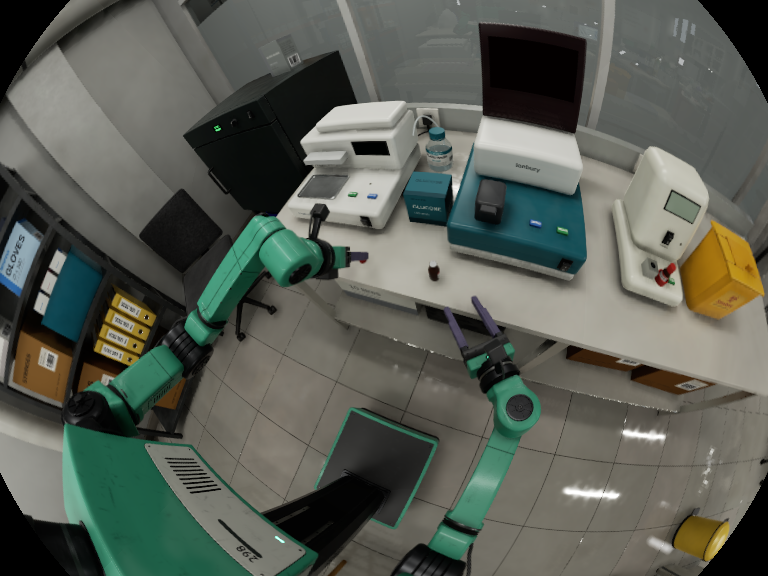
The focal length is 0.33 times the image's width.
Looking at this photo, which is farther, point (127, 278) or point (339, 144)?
point (127, 278)

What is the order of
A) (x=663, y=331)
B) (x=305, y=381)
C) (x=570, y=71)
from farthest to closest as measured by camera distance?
(x=305, y=381), (x=663, y=331), (x=570, y=71)

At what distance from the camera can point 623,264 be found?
0.416 meters

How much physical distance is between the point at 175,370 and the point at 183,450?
14.2 cm

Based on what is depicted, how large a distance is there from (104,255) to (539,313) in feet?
7.106

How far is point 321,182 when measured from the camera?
2.364 feet

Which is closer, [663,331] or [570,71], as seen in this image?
[570,71]

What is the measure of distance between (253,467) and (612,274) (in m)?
1.875

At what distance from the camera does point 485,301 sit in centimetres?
51.1

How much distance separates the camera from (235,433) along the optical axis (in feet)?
4.146

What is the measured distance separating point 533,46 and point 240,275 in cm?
72.7

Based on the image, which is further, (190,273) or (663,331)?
(190,273)

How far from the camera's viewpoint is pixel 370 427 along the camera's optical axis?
93.2 cm

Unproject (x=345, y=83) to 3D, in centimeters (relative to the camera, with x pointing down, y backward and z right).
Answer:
(-96.8, -93.7, -18.2)

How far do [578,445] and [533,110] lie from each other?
4.563 feet

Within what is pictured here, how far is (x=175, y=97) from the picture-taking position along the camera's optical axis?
101.7 cm

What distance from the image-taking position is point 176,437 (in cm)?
125.3

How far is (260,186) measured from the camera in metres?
1.098

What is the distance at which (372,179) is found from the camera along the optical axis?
67.0cm

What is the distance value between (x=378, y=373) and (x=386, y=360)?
8.0cm

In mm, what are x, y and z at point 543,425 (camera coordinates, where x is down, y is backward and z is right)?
(659, -942, 765)

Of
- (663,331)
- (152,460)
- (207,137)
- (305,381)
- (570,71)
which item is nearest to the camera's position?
(152,460)

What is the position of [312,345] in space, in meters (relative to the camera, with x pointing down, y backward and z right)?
(0.335, -1.433, -0.417)
